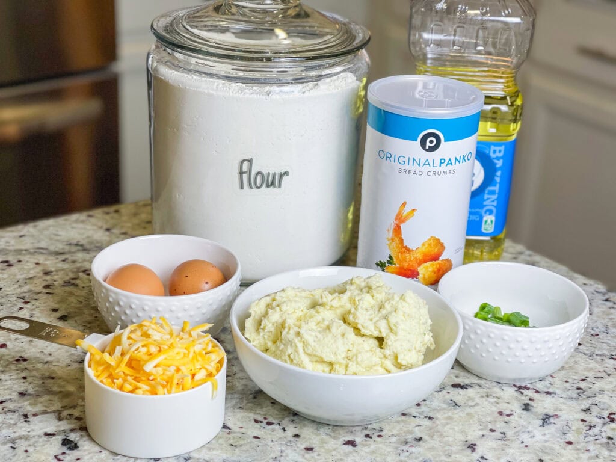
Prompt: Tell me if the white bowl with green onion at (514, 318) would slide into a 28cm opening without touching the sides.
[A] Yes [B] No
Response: [A]

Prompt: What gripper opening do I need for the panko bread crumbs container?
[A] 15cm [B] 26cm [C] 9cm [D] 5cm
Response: [C]

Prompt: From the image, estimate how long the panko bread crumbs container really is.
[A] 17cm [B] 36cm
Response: [A]

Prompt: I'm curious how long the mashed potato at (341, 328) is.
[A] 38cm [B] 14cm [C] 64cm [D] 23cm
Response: [B]

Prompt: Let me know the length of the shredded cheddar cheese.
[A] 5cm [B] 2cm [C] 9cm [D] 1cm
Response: [C]

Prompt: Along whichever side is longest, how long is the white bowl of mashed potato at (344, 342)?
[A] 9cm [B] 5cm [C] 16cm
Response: [C]

